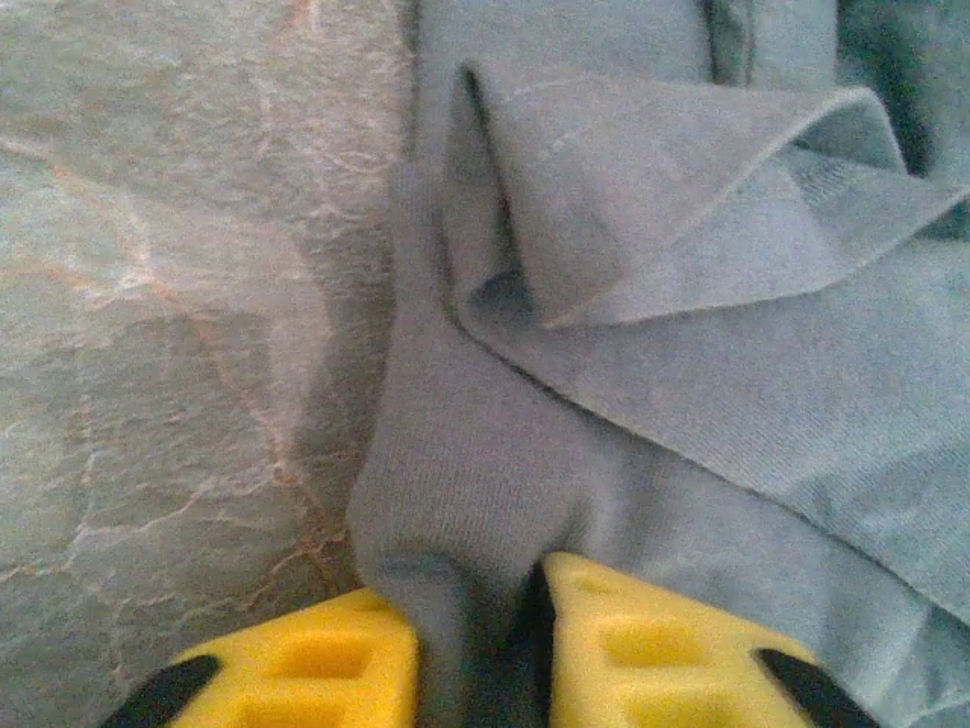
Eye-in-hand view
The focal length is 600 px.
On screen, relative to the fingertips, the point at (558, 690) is lower.
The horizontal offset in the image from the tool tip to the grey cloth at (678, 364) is 35 millimetres to the right.
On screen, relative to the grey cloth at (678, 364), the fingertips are lower.
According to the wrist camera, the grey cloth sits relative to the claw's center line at 25 millimetres up.
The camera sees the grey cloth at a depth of 108 millimetres.
